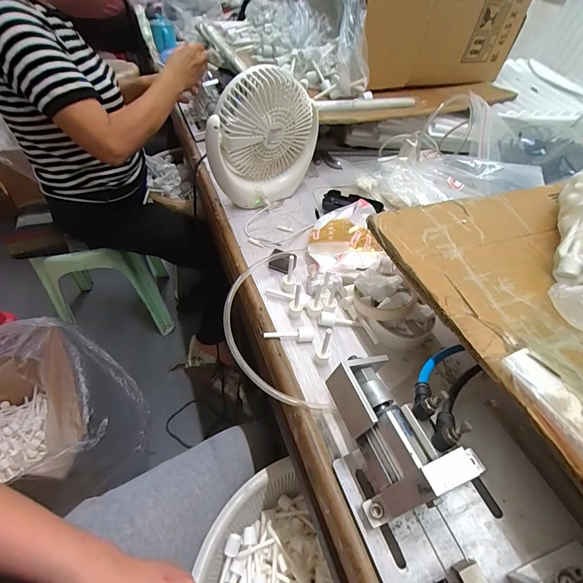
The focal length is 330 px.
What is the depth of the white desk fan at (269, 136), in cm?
56.2
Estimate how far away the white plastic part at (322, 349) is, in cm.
39.5
